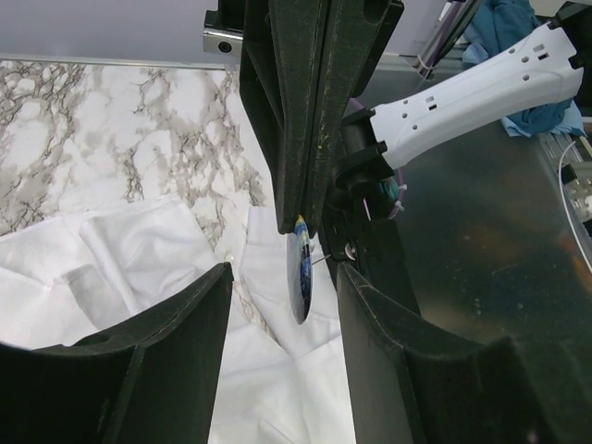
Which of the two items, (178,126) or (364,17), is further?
(178,126)

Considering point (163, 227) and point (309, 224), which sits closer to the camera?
point (309, 224)

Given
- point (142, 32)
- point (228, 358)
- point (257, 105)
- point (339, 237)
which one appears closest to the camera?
point (257, 105)

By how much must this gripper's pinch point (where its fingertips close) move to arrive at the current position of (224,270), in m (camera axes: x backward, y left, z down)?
(0.014, 0.021, -0.002)

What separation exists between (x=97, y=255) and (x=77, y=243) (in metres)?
0.06

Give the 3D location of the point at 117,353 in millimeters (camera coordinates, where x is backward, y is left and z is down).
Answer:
(-60, 30, 21)

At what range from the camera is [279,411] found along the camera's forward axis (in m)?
0.35

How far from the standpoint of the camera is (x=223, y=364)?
39.0 cm

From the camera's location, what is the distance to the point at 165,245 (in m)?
0.44

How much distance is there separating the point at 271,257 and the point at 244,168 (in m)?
0.14

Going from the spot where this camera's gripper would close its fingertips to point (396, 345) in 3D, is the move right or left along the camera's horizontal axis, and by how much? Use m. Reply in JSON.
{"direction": "right", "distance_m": 0.025}

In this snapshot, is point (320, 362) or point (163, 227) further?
point (163, 227)

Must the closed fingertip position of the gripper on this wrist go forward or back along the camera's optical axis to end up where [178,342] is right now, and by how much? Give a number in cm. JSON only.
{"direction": "back", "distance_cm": 6.4}

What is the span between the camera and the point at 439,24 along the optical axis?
0.64 m

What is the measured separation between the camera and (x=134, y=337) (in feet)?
0.25

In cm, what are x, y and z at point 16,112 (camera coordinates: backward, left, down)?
(-47.7, 37.6, -15.2)

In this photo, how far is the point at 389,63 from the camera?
2.282ft

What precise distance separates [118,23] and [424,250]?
1.839ft

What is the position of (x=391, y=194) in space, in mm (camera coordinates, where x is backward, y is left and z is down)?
(-555, -143, -49)

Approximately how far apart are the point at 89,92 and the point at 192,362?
0.55 m

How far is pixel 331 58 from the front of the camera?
0.381ft

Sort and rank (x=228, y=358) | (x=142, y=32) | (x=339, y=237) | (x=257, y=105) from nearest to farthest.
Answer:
(x=257, y=105) → (x=228, y=358) → (x=339, y=237) → (x=142, y=32)

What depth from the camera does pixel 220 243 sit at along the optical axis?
1.546 ft

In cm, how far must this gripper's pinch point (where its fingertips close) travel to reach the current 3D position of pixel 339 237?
36.6

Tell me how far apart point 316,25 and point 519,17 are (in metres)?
0.81

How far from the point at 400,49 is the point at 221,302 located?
0.72 m

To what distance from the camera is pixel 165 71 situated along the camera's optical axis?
0.56m
